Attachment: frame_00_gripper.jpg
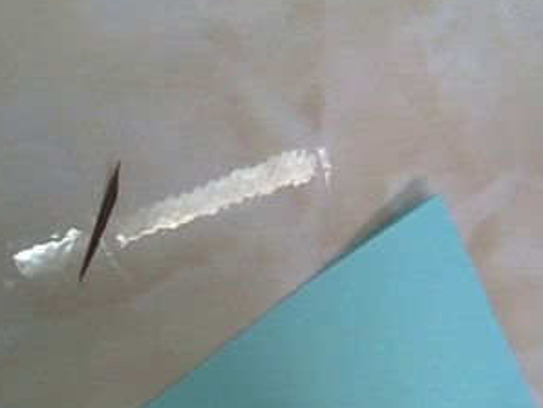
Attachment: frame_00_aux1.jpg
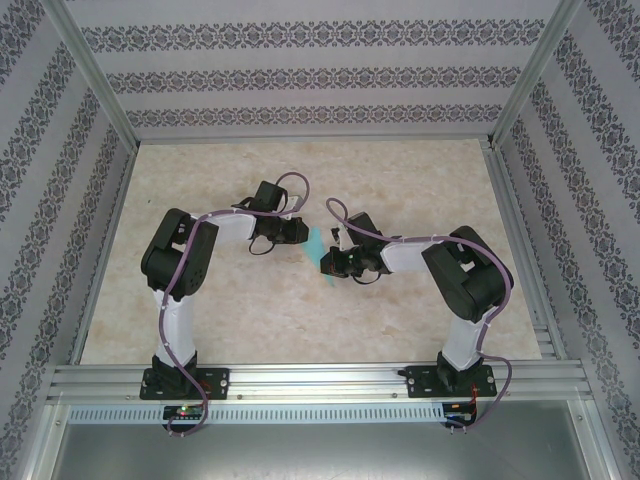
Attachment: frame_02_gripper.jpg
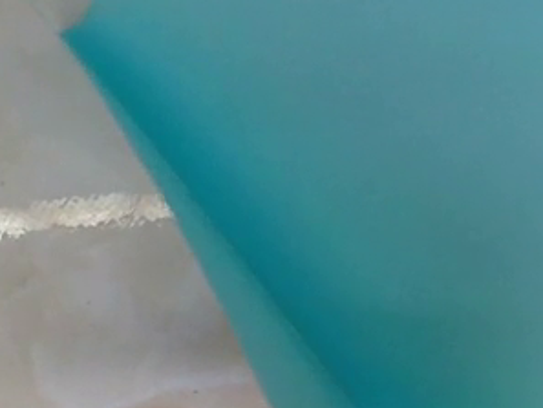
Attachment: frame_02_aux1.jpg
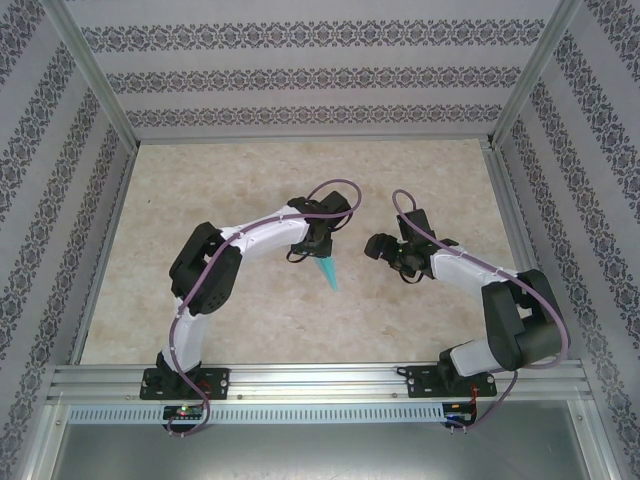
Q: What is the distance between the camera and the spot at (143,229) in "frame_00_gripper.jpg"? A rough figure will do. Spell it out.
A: eighty-three millimetres
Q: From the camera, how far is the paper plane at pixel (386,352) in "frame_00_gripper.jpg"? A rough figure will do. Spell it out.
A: ninety-eight millimetres
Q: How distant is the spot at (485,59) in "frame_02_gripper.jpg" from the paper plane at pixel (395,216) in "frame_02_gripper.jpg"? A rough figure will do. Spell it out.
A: twenty-eight millimetres
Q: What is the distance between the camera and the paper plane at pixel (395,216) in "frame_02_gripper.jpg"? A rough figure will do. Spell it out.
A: one hundred fifteen millimetres
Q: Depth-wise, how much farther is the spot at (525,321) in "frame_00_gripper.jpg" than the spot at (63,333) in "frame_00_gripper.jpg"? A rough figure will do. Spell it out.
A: thirty-four millimetres
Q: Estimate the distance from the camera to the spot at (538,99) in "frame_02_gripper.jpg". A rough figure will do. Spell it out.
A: one hundred ten millimetres
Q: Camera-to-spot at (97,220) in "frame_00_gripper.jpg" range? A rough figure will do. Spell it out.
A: eighty millimetres
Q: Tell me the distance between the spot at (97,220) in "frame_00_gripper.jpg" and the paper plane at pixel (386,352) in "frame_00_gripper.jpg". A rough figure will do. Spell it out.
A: forty-four millimetres
